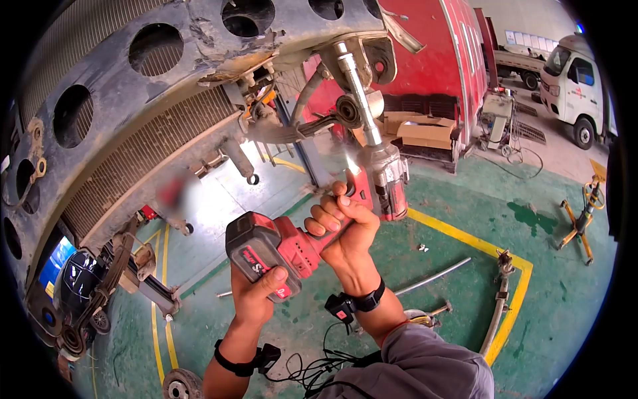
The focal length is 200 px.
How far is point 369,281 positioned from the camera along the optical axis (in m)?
0.300

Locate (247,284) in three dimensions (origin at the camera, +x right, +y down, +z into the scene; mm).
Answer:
(-82, 121, 232)

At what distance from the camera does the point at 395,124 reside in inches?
106.54

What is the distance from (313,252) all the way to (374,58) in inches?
12.42

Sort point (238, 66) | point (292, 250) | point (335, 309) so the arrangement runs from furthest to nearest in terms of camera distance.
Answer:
point (335, 309) > point (292, 250) > point (238, 66)

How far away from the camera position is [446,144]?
1.975m

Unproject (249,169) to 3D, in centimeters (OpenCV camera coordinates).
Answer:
(-18.5, -6.1, 58.6)

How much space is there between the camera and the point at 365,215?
0.262 meters

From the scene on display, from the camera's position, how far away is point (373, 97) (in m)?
0.301

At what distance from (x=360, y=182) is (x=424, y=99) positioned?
9.249ft

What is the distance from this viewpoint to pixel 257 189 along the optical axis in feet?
11.871

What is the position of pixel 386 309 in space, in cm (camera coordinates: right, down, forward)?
(13.5, 21.5, 30.4)

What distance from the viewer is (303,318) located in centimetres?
145.1

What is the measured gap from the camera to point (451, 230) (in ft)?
5.244

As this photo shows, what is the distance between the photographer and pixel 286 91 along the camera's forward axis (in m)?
1.114

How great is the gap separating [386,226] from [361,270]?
184.6cm

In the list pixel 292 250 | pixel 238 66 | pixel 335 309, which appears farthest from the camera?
pixel 335 309

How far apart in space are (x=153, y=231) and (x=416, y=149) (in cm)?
557.9

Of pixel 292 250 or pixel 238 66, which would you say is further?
pixel 292 250

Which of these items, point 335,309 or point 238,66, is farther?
point 335,309

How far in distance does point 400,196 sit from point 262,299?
237 mm

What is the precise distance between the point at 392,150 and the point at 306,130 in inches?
9.46
